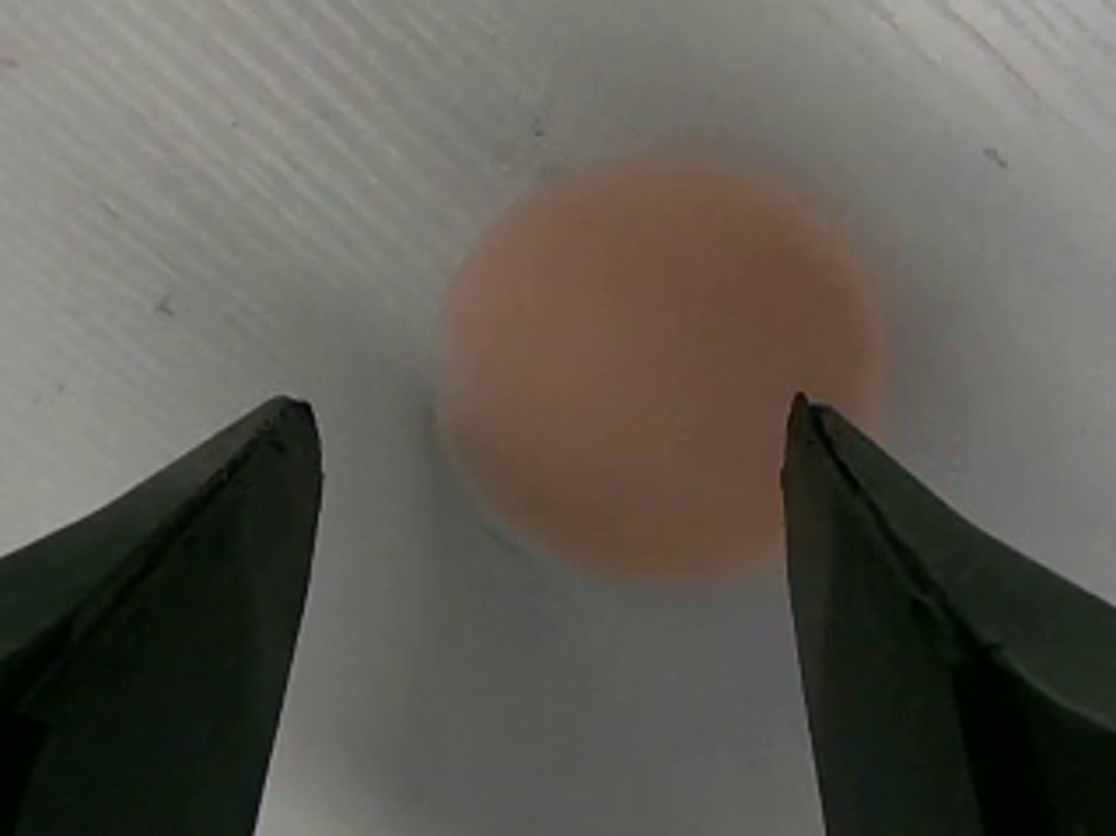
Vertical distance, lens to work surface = 7.1 inches
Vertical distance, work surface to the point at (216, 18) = 0.0 inches
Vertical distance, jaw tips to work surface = 1.6 inches
